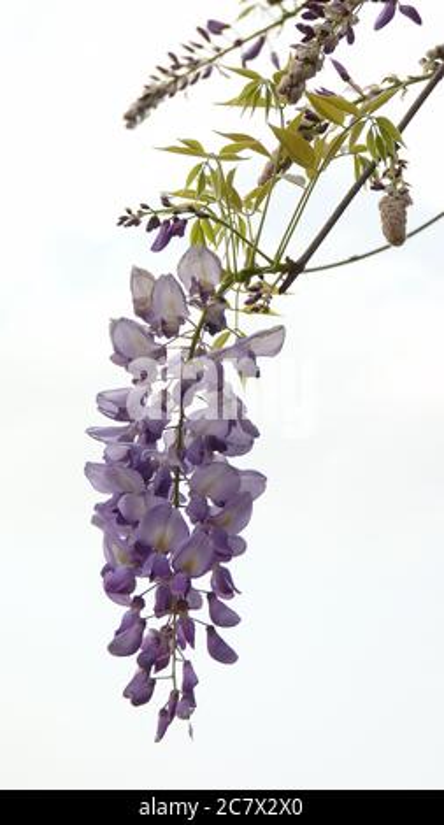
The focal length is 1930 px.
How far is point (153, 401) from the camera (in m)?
0.760
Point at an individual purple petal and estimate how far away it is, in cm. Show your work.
Position in the image: (167, 306)
Edge pixels: (167, 276), (169, 336)
Size in pixels = √((169 - 167)² + (336 - 276)²) = 60 px
Real size ≈ 2.4 cm
Depth = focal length × real size / size in pixels = 1930 × 2.4 / 60 = 77.2 cm
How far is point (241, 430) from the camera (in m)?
0.763
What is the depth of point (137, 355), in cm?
76.9
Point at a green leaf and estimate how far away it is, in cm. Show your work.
Position in the image: (246, 143)
Edge pixels: (218, 132), (269, 153)
Size in pixels = √((269 - 218)² + (153 - 132)²) = 55 px
Real size ≈ 2.3 cm
Depth = focal length × real size / size in pixels = 1930 × 2.3 / 55 = 80.7 cm
